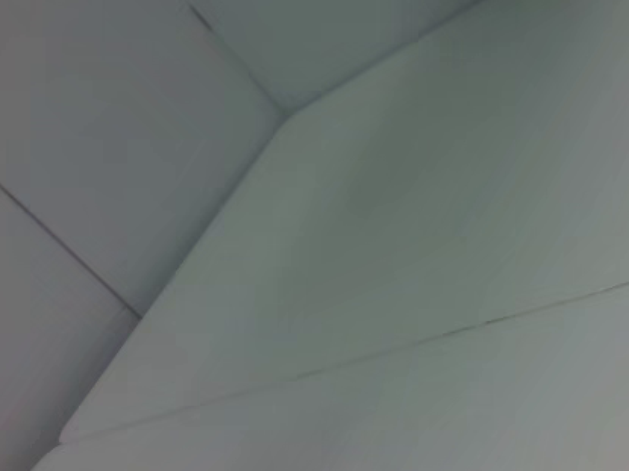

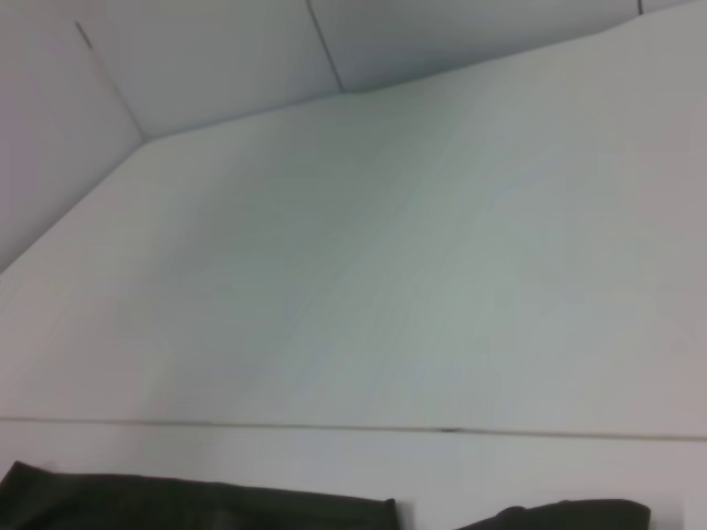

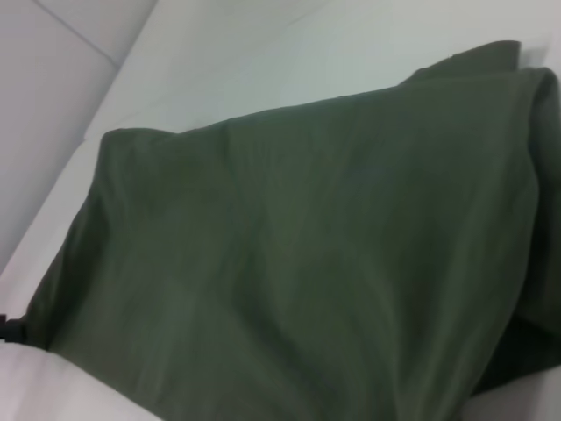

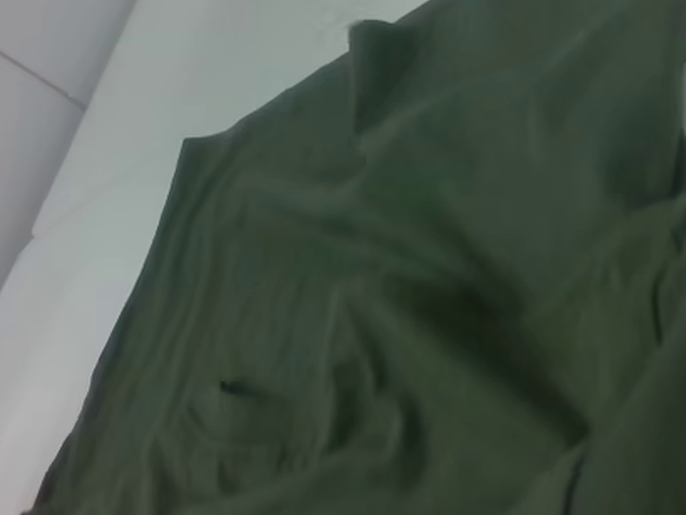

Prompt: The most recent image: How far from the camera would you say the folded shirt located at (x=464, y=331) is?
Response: About 14.9 in from the camera.

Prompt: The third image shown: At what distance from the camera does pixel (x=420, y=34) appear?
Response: About 14.9 in.

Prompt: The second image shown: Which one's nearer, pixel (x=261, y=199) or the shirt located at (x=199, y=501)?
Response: The shirt located at (x=199, y=501) is nearer.

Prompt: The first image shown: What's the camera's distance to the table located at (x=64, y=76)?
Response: Estimated at 46.7 in.

